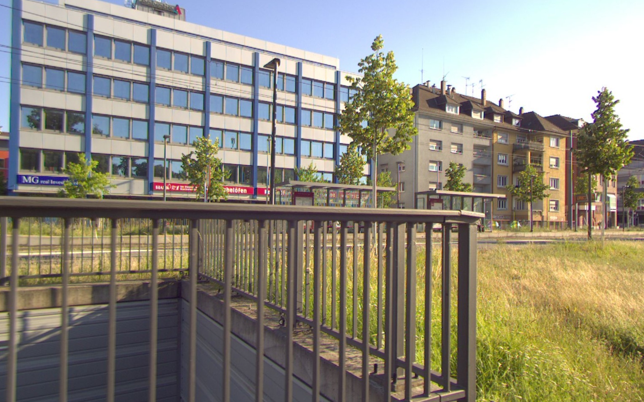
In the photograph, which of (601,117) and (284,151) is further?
(284,151)

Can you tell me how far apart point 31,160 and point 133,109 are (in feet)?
35.0

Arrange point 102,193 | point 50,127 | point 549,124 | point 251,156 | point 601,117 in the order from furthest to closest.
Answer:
point 549,124
point 251,156
point 102,193
point 50,127
point 601,117

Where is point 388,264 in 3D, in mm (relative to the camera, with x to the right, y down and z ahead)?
(404, 373, 2541)

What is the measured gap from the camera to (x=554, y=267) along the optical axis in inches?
372

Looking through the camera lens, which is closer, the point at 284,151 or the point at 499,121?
the point at 284,151

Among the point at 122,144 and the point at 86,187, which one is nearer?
the point at 86,187

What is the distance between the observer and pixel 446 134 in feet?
193

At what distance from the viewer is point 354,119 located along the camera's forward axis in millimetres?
10471

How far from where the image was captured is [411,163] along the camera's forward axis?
56128 millimetres

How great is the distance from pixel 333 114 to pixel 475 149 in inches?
2310

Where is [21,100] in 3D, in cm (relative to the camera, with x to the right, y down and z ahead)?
(-2401, -770, 3263)

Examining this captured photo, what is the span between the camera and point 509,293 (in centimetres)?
725

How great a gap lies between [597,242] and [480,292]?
10.8 m

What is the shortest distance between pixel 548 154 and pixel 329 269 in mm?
74470

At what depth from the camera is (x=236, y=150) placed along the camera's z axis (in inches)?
1660

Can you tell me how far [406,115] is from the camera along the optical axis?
384 inches

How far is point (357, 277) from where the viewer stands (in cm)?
540

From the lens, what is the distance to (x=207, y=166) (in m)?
20.6

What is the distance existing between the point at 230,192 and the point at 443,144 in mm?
31713

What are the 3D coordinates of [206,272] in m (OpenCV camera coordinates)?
(-1.62, 0.96, 5.75)

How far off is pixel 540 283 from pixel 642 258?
6.59 m

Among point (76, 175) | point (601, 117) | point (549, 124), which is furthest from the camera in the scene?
point (549, 124)
